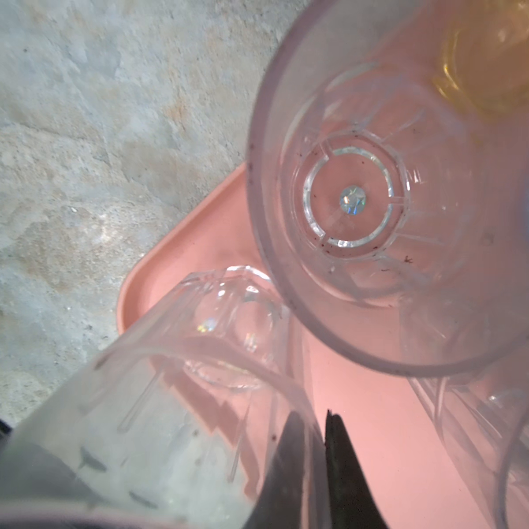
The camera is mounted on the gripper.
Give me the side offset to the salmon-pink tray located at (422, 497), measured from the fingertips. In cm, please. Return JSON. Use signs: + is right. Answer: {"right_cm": 7.2}
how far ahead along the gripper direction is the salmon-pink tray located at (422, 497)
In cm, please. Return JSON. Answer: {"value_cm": 4.5}
